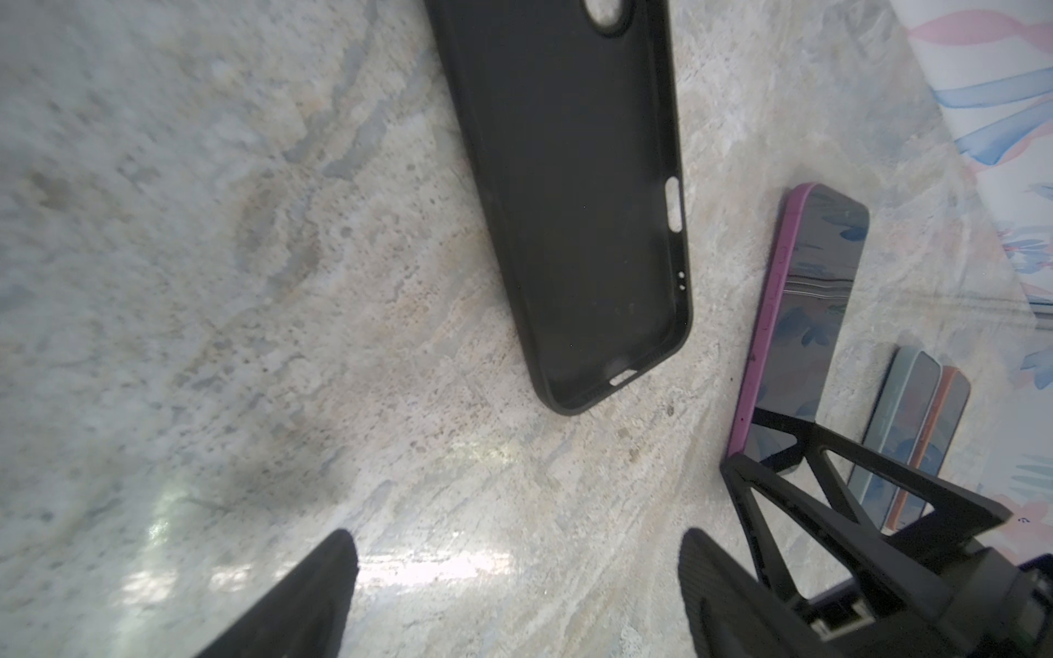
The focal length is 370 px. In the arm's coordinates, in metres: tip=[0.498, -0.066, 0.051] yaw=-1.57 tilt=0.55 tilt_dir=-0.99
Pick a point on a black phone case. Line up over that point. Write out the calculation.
Black phone case: at (561, 88)
Where the gripper would land: (465, 478)
Error right in the picture: about 0.033 m
Error up in the picture: about 0.118 m
Picture right, in the arm's axes = (cos(yaw), sin(yaw)) = (cos(-1.57), sin(-1.57)) = (0.001, -1.000)
Picture up, in the arm's axes = (-sin(yaw), cos(yaw)) = (1.000, 0.001)
Move = error right * picture right + error up * picture up = 0.033 * (0.001, -1.000) + 0.118 * (1.000, 0.001) = (0.118, -0.033) m
Target = tip + move = (0.498, -0.066) + (0.118, -0.033) = (0.616, -0.099) m
Distance to move = sqrt(0.118^2 + (-0.033)^2) = 0.123 m
Lined up before moving (within 0.02 m)? 0.123 >= 0.02, so no
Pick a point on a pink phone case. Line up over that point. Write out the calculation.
Pink phone case: at (795, 204)
Where the gripper would land: (465, 478)
Error right in the picture: about 0.163 m
Error up in the picture: about 0.094 m
Picture right, in the arm's axes = (cos(yaw), sin(yaw)) = (cos(-1.57), sin(-1.57)) = (0.001, -1.000)
Picture up, in the arm's axes = (-sin(yaw), cos(yaw)) = (1.000, 0.001)
Move = error right * picture right + error up * picture up = 0.163 * (0.001, -1.000) + 0.094 * (1.000, 0.001) = (0.094, -0.163) m
Target = tip + move = (0.498, -0.066) + (0.094, -0.163) = (0.592, -0.229) m
Distance to move = sqrt(0.094^2 + (-0.163)^2) = 0.188 m
Lined up before moving (within 0.02 m)? 0.188 >= 0.02, so no
